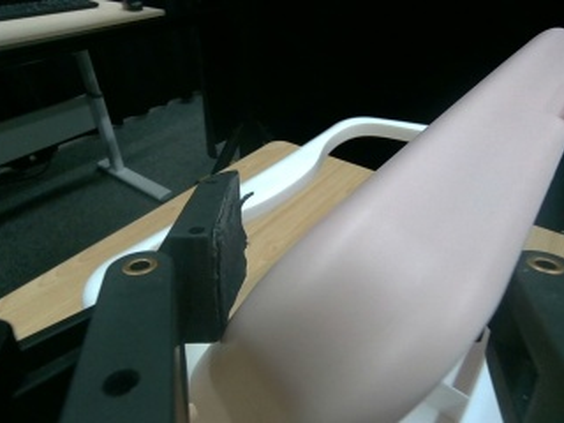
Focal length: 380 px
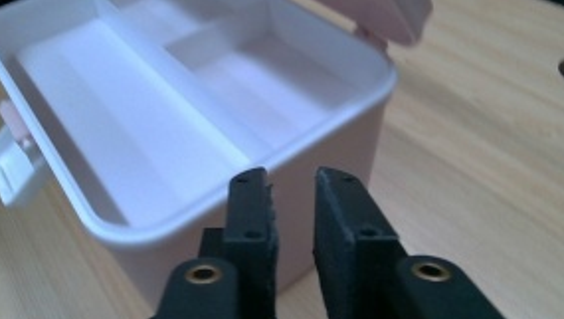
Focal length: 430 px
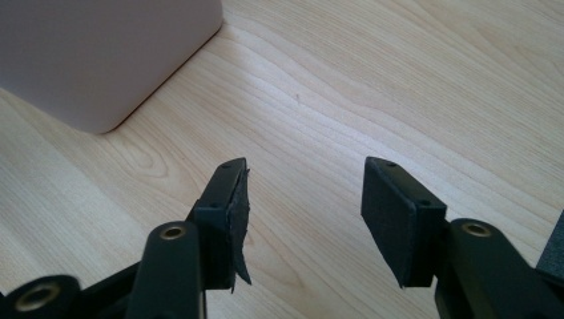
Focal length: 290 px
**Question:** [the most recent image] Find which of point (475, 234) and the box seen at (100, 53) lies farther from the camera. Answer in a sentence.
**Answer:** The box seen at (100, 53) is the more distant one.

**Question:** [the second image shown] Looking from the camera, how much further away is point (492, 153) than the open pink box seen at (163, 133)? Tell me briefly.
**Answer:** By about 4.8 inches.

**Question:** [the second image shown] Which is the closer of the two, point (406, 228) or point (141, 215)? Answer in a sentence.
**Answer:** Point (141, 215) is in front.

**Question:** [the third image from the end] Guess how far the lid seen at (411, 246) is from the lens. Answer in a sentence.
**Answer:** It's about 2.6 inches away.

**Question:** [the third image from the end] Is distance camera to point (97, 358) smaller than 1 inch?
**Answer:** no

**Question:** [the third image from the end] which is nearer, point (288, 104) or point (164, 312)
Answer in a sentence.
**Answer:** Point (164, 312) is in front.

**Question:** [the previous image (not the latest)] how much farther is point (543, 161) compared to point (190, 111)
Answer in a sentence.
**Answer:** It's 4.2 inches deeper.

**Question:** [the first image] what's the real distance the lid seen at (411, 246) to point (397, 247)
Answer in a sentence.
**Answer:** It's about 0.1 inches.

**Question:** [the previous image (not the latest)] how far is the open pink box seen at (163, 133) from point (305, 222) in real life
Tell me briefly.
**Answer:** Estimated: 3.5 inches.

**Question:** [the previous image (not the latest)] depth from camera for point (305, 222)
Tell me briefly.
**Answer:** 9.0 inches or so.

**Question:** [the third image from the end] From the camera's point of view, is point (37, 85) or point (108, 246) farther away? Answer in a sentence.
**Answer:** Point (37, 85) sits farther back.

